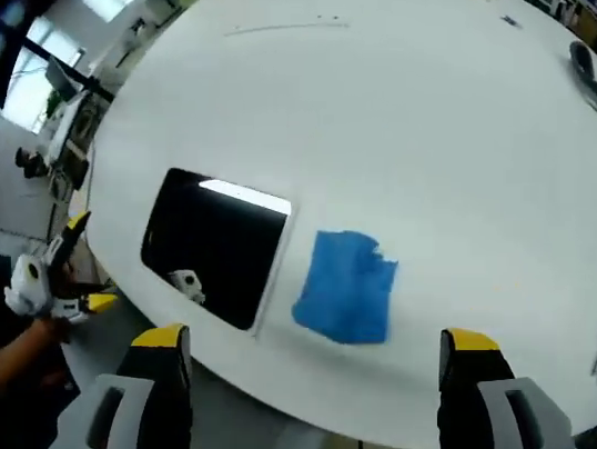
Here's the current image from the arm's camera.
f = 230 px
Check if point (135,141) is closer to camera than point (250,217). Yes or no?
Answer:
no
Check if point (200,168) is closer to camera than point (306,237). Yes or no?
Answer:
no
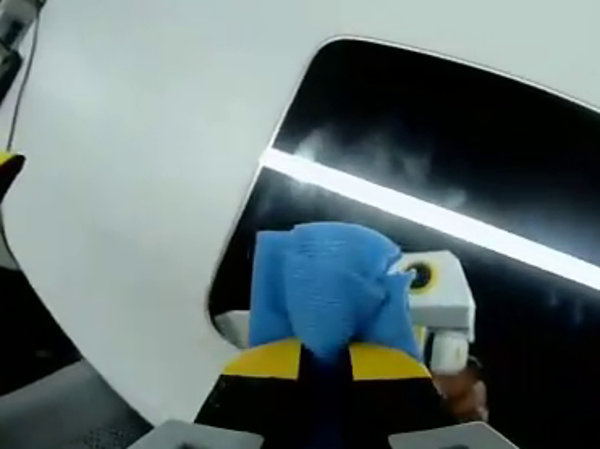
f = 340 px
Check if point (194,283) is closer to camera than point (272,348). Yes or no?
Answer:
no
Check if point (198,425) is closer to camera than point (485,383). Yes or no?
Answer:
yes
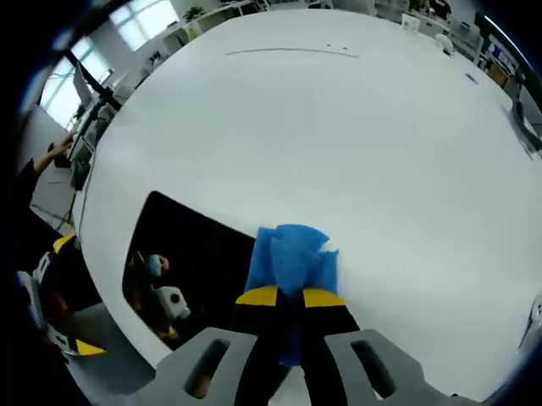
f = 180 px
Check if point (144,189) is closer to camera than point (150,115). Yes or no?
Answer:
yes
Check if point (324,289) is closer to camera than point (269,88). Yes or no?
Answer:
yes
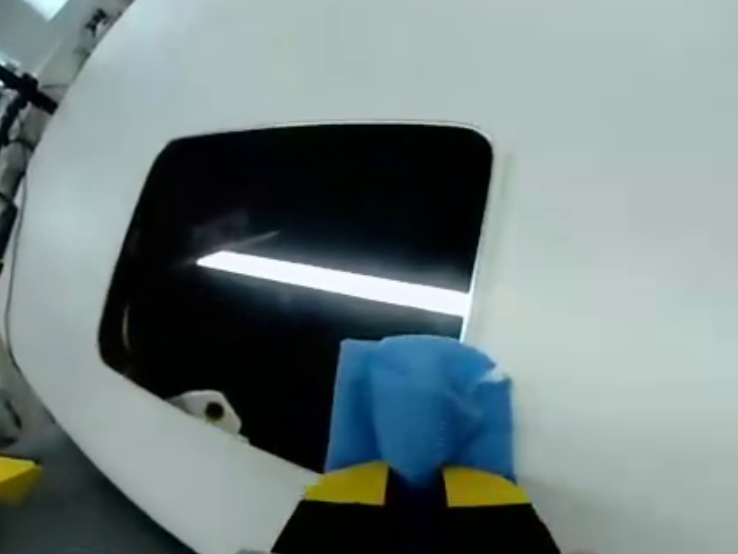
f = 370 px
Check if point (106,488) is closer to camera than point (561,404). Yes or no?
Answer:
no
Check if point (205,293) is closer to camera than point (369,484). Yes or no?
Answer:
no
